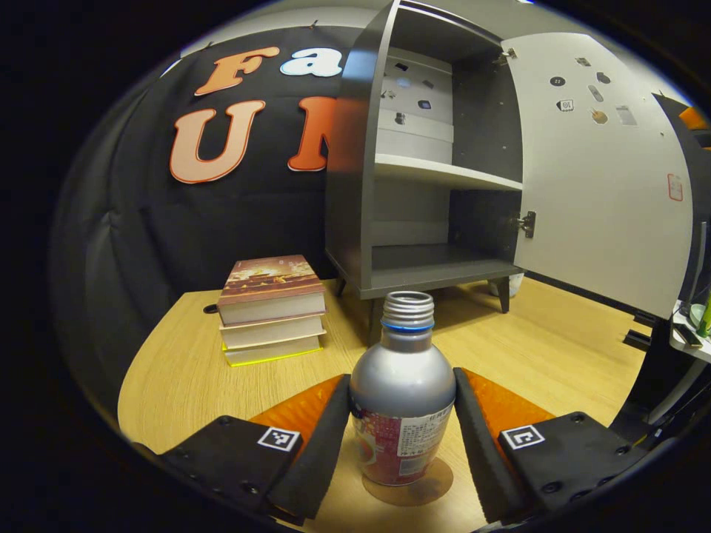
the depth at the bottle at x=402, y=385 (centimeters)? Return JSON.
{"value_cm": 10.1}
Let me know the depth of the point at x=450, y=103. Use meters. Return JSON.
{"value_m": 0.557}
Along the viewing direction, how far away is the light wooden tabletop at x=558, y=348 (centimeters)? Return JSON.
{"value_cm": 29.4}
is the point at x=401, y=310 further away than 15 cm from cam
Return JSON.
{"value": false}
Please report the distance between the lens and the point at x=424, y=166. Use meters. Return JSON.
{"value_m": 0.302}
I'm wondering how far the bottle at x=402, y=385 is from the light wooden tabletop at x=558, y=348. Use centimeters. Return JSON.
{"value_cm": 41.2}
